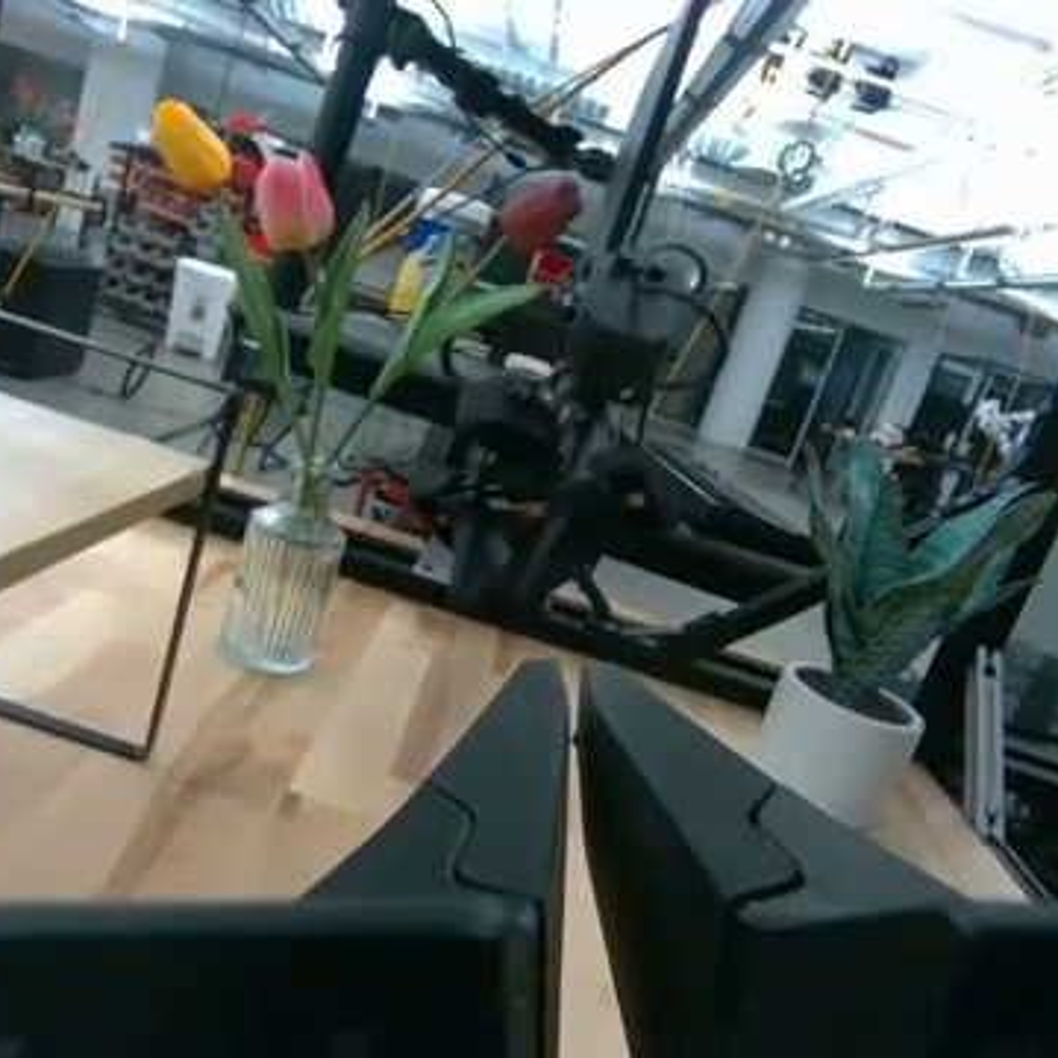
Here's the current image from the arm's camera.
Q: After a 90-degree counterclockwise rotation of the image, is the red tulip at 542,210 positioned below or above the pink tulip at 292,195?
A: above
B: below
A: A
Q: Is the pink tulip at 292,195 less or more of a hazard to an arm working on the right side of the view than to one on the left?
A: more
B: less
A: B
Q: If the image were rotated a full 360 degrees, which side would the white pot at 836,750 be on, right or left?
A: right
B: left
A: A
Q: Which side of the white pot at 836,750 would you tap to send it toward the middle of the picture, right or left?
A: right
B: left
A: A
